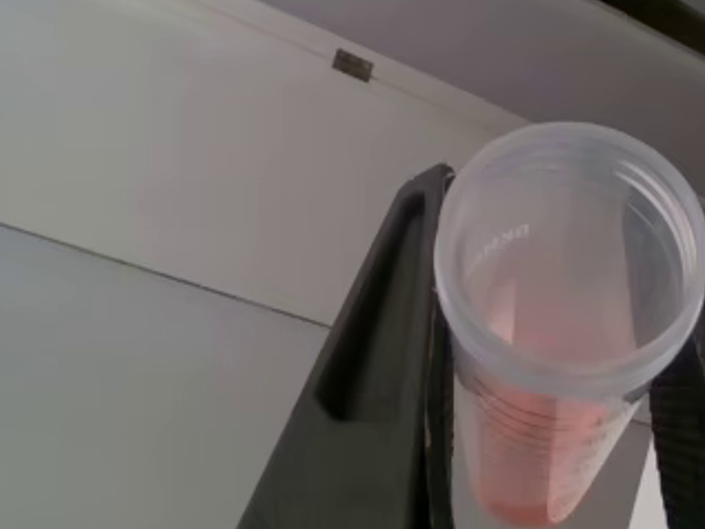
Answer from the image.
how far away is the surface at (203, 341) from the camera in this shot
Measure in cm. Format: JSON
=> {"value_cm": 105.2}
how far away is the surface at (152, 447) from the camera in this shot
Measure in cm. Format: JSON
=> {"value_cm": 102.7}
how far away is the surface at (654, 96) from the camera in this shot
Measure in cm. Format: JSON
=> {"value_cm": 103.7}
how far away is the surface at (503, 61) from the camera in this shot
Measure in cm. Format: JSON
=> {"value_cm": 102.0}
